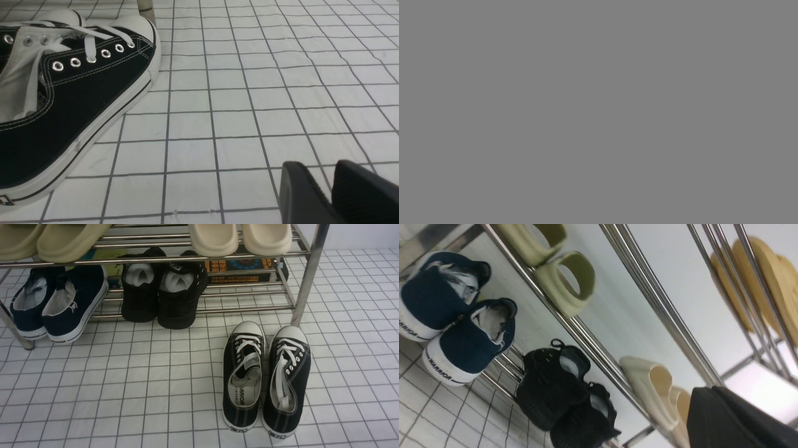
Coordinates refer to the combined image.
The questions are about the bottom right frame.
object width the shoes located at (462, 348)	6.2 centimetres
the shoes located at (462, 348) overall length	14.3 centimetres
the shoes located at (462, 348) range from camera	32.8 centimetres
